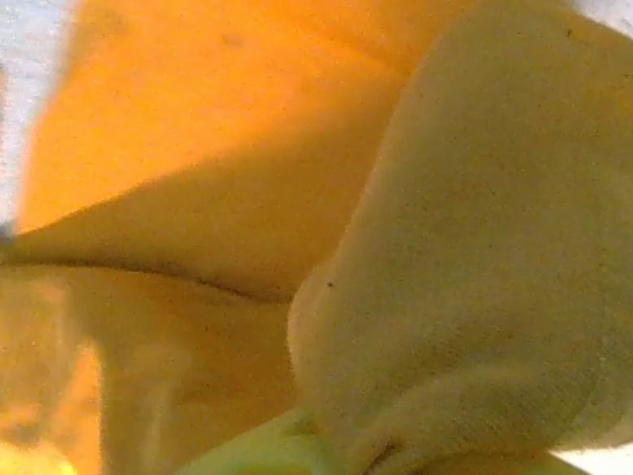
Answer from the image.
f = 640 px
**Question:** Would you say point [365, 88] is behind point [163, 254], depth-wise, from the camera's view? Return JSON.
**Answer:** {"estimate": false}

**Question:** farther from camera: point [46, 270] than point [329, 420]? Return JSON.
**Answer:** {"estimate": true}

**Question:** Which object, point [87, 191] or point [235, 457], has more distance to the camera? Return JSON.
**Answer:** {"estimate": "point [87, 191]"}

